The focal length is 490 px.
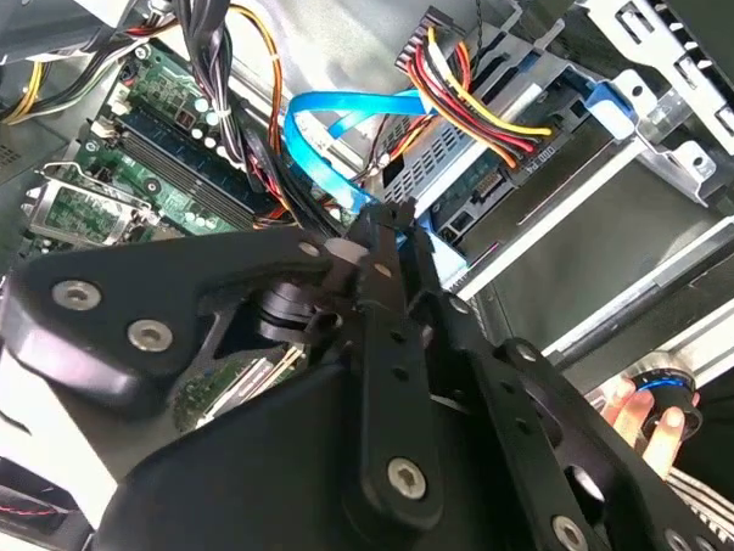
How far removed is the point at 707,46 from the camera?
0.430 feet

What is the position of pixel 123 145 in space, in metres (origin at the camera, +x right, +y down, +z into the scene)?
(-0.151, -0.081, 0.293)

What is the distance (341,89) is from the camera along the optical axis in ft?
0.99

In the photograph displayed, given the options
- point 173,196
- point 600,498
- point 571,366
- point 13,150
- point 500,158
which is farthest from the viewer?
point 173,196

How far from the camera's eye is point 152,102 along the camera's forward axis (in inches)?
11.46

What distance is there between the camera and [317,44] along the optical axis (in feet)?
0.94

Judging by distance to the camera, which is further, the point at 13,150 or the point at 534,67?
the point at 13,150

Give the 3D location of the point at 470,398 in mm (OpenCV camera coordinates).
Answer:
(20, 24, 94)

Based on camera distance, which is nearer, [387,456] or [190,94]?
[387,456]

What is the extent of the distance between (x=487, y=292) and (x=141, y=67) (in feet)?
0.81

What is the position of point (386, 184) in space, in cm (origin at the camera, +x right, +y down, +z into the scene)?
(1.0, -4.5, 23.9)

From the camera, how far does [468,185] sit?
185 mm

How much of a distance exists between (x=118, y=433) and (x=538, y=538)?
57mm

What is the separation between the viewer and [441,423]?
86 mm

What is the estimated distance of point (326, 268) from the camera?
111 mm

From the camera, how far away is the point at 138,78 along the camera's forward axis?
0.927 ft

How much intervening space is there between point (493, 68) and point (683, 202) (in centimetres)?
9.7

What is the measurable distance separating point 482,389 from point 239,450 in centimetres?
4.7

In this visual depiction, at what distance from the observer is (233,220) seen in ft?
1.07

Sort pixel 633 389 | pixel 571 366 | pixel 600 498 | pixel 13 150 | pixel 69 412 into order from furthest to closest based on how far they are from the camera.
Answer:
pixel 633 389
pixel 13 150
pixel 571 366
pixel 600 498
pixel 69 412

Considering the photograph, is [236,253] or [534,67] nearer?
[236,253]

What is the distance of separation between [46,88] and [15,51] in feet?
0.51

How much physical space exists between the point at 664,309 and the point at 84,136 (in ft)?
1.10
